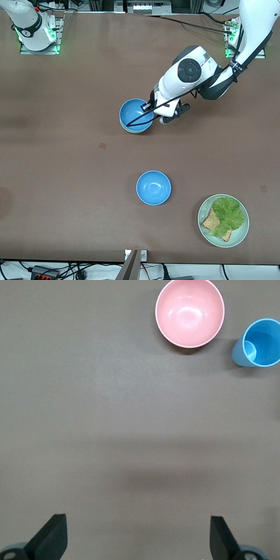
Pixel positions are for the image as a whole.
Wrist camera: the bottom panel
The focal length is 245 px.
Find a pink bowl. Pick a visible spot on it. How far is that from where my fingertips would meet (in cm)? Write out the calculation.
Where the fingertips would meet: pixel (140, 521), depth ≈ 16.4 cm
Pink bowl: pixel (190, 312), depth ≈ 50.6 cm
Ahead = object depth - fingertip depth = 50.6 - 16.4 = 34.2 cm
Right of the fingertips ≈ 8.0 cm
Down from the fingertips ≈ -31.0 cm
Total distance = √(ahead² + right² + down²) = √(34.2² + 8.0² + (-31.0)²) = 46.8 cm
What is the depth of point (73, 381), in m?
0.54
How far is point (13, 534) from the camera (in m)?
0.58
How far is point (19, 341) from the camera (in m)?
0.52
